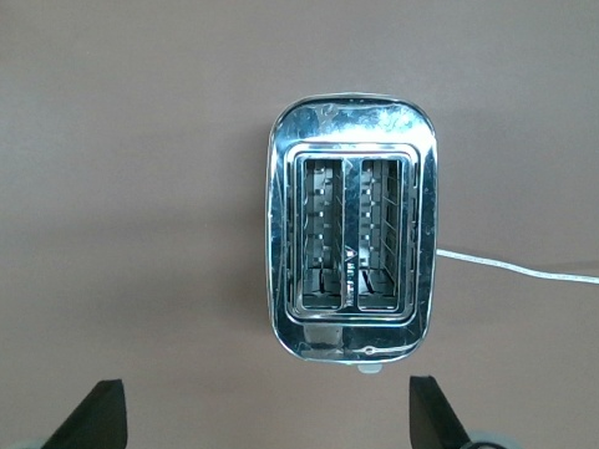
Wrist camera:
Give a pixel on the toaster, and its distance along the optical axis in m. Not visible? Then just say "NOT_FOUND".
(x=353, y=228), 0.439 m
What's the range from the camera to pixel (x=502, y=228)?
0.611 m
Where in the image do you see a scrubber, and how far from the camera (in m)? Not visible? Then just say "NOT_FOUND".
NOT_FOUND
